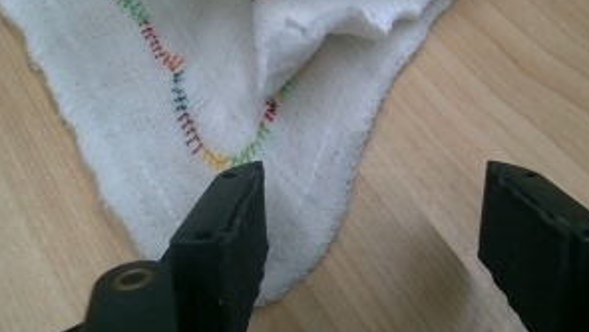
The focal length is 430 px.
<question>Distance of the spot at [190, 12] from the lens? Report lengths in centimetres. Roughly is fine.</question>
<answer>The depth of the spot at [190, 12] is 13 centimeters.</answer>
<question>Distance of the spot at [524, 120] from the lens? Report lengths in centimetres. Roughly is fine.</question>
<answer>The depth of the spot at [524, 120] is 13 centimeters.</answer>
<question>Distance of the spot at [233, 225] from the lens? Report lengths in centimetres. Roughly is fine.</question>
<answer>The depth of the spot at [233, 225] is 7 centimeters.</answer>
<question>Distance of the spot at [184, 166] from the lens? Report lengths in centimetres. Roughly is fine.</question>
<answer>The depth of the spot at [184, 166] is 11 centimeters.</answer>
<question>Distance of the spot at [168, 239] from the lens? Report lengths in centimetres. Roughly is fine.</question>
<answer>The depth of the spot at [168, 239] is 11 centimeters.</answer>
